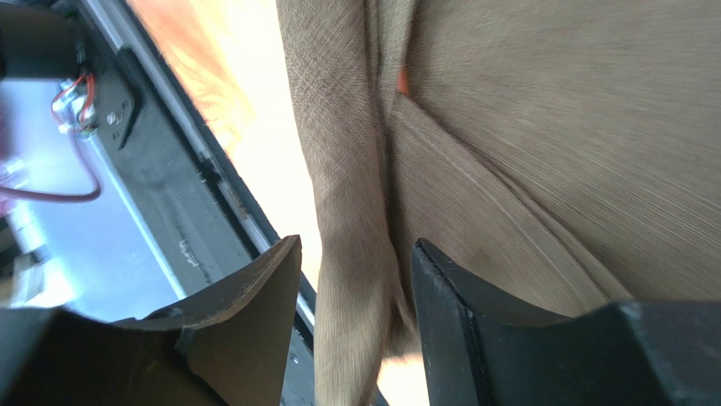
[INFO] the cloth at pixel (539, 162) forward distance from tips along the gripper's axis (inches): 0.9
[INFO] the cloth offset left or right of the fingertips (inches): 2.9 right
